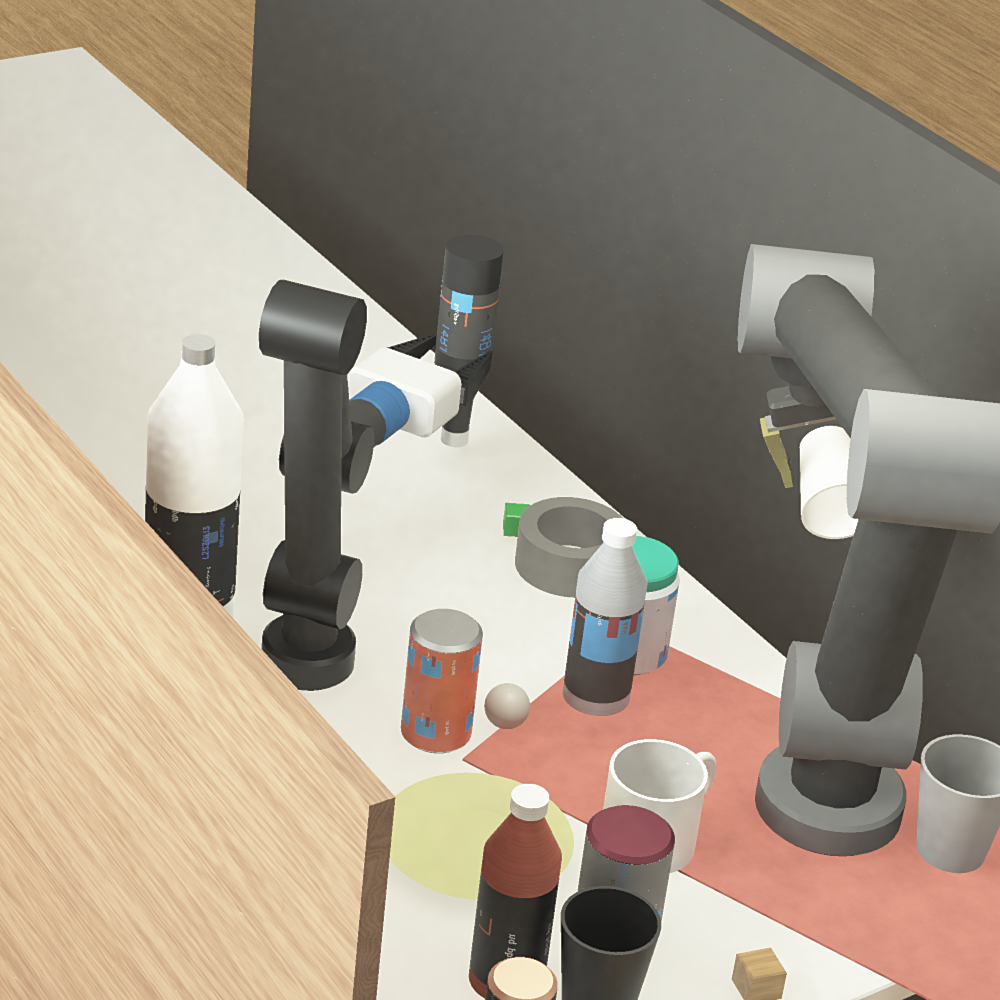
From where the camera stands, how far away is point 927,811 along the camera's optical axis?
232.8 cm

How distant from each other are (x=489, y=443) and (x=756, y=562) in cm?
39.4

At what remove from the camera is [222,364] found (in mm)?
2978

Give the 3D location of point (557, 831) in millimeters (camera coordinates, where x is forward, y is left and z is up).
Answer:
(2330, -51, -292)

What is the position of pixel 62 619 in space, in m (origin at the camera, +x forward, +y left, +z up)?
(2.107, 0.348, -0.095)

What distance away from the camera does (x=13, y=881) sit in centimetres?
236.1

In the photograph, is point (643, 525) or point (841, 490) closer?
point (841, 490)

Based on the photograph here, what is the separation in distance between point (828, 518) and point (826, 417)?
0.437ft

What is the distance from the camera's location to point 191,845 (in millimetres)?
1991

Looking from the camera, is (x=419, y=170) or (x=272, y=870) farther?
(x=419, y=170)

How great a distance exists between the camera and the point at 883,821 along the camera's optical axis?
2.348 metres

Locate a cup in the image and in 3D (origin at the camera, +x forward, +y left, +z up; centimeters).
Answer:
[958, 802], at (229.5, -39.7, -26.2)

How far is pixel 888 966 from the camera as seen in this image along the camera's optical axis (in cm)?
223.9

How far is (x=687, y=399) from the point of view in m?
3.131

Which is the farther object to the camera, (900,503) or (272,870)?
(900,503)

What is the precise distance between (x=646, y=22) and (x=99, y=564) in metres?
1.264

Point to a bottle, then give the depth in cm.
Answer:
(467, 316), 273.9 cm

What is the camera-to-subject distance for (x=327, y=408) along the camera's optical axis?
2.304m

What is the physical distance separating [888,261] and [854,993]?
871 millimetres
